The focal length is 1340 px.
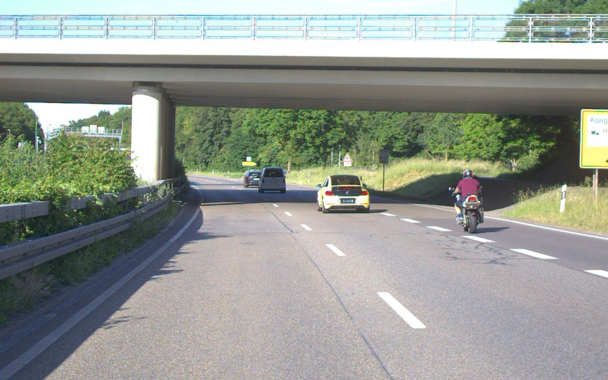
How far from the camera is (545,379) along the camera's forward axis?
995cm

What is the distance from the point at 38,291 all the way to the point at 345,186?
36307mm

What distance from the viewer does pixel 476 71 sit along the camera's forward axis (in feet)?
171

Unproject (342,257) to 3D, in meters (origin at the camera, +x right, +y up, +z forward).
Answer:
(0.68, -1.20, 24.03)

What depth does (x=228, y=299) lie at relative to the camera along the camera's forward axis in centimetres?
1608

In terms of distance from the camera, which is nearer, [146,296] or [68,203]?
[146,296]

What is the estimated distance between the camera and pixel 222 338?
12345 mm

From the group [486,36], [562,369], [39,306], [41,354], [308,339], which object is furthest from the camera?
[486,36]

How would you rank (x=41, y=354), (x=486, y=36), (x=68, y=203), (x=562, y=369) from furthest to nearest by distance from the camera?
(x=486, y=36)
(x=68, y=203)
(x=41, y=354)
(x=562, y=369)

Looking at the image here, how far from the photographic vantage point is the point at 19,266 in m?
13.8

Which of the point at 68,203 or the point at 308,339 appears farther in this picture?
the point at 68,203

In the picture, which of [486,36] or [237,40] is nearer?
[486,36]

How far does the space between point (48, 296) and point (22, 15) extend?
43477 millimetres

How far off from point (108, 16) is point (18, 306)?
4280 centimetres

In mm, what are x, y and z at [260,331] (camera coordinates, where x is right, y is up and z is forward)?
(-415, -1348, 12776)

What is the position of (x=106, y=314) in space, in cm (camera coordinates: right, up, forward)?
(-212, -133, 1431)

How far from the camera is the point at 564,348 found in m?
11.7

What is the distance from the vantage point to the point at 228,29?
53.2 metres

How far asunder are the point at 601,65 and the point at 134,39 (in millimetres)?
18677

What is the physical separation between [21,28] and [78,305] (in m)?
43.3

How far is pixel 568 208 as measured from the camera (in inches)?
1646

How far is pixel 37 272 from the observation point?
49.9ft

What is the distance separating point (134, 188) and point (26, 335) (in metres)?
15.5
